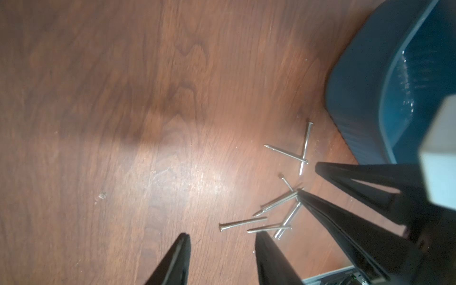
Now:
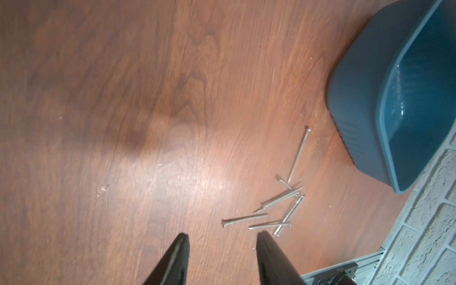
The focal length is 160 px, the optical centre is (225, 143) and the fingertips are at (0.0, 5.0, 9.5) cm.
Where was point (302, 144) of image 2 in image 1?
[300, 147]
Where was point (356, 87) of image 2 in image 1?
[354, 87]
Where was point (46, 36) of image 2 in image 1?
[39, 57]
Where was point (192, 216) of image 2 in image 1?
[189, 221]
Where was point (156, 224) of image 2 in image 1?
[153, 228]
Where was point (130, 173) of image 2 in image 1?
[125, 181]
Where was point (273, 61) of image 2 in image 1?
[265, 65]
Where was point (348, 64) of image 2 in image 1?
[345, 63]
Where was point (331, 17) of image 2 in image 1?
[326, 17]
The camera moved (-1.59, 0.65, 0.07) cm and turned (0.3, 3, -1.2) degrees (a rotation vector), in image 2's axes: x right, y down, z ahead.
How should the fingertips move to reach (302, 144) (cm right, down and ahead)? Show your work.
Match in image 1: (300, 147)
Lens distortion: small
Without the rotation = (300, 147) rotated by (-0.3, -3, 1.2) degrees = (290, 149)
Parallax in x = 290 - 302 = -12 px
Pixels from centre = 290 - 225 = 65 px
Depth = (focal length · move right - pixels from centre · move ahead) / parallax = (160 · (-1.59) - 65 · 0.07) / (-12) = (-254.4 - 4.55) / (-12) = -258.95 / (-12) = 21.6 cm
Right of the camera = (x - centre x) · depth / focal length = (302 - 225) · 21.6 / 160 = 10.4 cm
Down from the camera = (y - centre y) · depth / focal length = (144 - 143) · 21.6 / 160 = 0.1 cm
Offset = (right, down, depth) - fingertips = (10.4, 0.1, 21.6) - (0.0, 5.0, 9.5) = (10.4, -4.9, 12.1) cm
Between the fingers? no
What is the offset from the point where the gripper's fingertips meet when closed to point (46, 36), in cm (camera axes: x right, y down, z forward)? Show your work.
Match in image 1: (39, 57)
Lens distortion: small
Without the rotation = (39, 57) rotated by (-0.3, -3, 1.2) degrees = (21, 48)
Parallax in x = 21 - 46 = -25 px
Pixels from centre = 21 - 225 = -204 px
Depth = (focal length · move right - pixels from centre · move ahead) / parallax = (160 · (-1.59) - (-204) · 0.07) / (-25) = (-254.4 - (-14.28)) / (-25) = -240.12 / (-25) = 9.6 cm
Right of the camera ≈ -10.8 cm
Down from the camera ≈ -6.1 cm
Offset = (right, down, depth) - fingertips = (-10.8, -6.1, 9.6) - (0.0, 5.0, 9.5) = (-10.8, -11.1, 0.1) cm
Between the fingers? no
